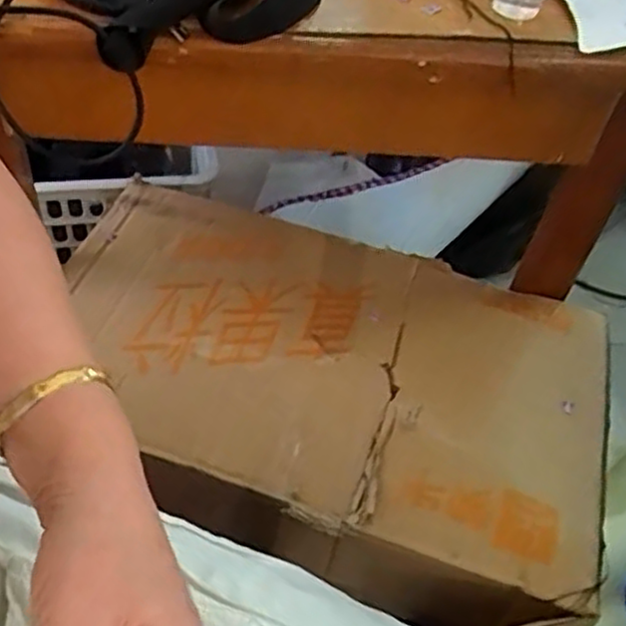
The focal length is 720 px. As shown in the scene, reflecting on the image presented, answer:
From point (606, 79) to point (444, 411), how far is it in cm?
30.0

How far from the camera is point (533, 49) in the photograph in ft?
1.750

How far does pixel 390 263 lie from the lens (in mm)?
764

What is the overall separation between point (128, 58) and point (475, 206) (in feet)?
2.159

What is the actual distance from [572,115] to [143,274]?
0.422m

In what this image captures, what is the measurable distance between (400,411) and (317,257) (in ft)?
0.660

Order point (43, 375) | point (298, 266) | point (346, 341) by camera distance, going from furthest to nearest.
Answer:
point (298, 266) → point (346, 341) → point (43, 375)

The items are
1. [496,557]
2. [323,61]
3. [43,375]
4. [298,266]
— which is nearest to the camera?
[43,375]

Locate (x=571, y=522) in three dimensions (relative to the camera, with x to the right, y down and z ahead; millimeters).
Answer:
(208, 169, 607)

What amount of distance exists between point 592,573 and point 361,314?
291mm

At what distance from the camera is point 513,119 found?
0.580 meters

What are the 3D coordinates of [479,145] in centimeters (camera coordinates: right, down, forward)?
(14.1, -14.2, 61.1)

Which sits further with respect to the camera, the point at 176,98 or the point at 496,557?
the point at 496,557

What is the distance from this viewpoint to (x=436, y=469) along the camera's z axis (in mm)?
622

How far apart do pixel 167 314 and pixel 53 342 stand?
0.367 m

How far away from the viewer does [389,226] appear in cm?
112.2

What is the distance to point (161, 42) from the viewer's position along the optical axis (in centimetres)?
50.7

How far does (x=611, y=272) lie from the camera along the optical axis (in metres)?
1.180

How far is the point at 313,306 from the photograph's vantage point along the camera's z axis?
0.707 metres

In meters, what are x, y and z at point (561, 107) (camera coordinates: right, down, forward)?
(0.193, -0.161, 0.565)

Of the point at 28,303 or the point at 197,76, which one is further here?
the point at 197,76

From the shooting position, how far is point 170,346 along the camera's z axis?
0.670 m

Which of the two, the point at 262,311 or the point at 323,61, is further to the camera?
the point at 262,311
